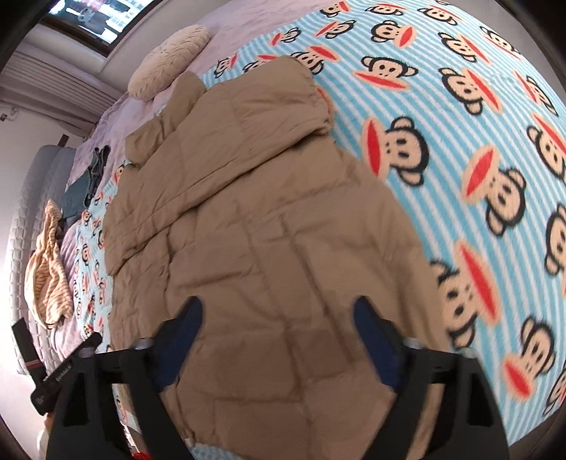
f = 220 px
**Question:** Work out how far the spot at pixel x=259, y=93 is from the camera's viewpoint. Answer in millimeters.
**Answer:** approx. 215 millimeters

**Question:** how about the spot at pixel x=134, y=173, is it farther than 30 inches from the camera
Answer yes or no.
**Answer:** no

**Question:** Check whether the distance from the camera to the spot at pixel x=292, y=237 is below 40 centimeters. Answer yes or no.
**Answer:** yes

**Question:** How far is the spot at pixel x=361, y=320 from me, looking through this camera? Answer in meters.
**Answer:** approx. 0.096 meters

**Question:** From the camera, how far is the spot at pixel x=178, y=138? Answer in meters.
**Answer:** approx. 0.278 meters

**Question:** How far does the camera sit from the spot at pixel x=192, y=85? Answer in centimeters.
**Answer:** approx. 29.2 centimeters

